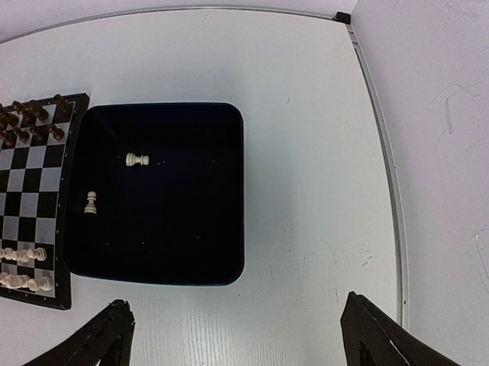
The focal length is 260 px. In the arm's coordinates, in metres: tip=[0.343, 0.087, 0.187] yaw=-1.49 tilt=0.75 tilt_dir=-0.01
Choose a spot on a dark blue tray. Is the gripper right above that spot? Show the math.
Dark blue tray: at (169, 229)
Where the gripper would land: (226, 284)
Error right in the picture: about -0.062 m
Error up in the picture: about 0.055 m
Picture right, in the arm's axes = (cos(yaw), sin(yaw)) = (cos(-1.49), sin(-1.49)) = (0.081, -0.997)
Picture up, in the arm's axes = (-sin(yaw), cos(yaw)) = (0.997, 0.081)
Move = error right * picture right + error up * picture up = -0.062 * (0.081, -0.997) + 0.055 * (0.997, 0.081) = (0.050, 0.066) m
Target = tip + move = (0.343, 0.087) + (0.050, 0.066) = (0.393, 0.153) m
Distance to move = sqrt(0.050^2 + 0.066^2) = 0.083 m
Lined up (within 0.02 m)? 0.083 >= 0.02, so no
